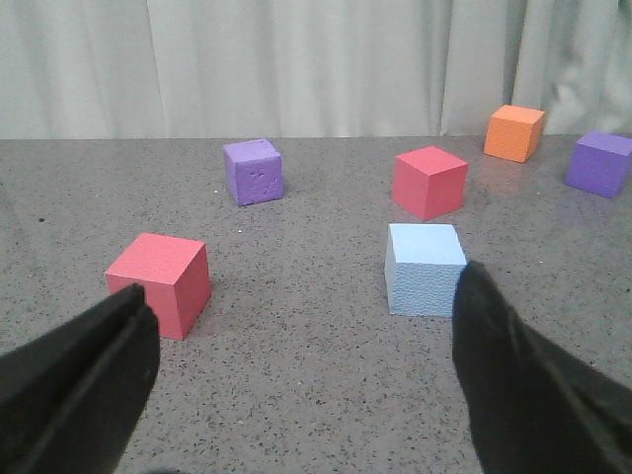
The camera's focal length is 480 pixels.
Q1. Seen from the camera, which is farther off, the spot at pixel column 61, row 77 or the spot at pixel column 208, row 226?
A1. The spot at pixel column 61, row 77.

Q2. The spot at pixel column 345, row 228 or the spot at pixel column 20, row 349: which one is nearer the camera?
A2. The spot at pixel column 20, row 349.

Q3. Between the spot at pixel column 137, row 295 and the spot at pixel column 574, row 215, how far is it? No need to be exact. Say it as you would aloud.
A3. Five hundred ninety-two millimetres.

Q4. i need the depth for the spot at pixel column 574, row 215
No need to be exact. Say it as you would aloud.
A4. Five hundred eighty millimetres.

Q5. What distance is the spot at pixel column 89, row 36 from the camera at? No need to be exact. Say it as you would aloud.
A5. Seven hundred five millimetres.

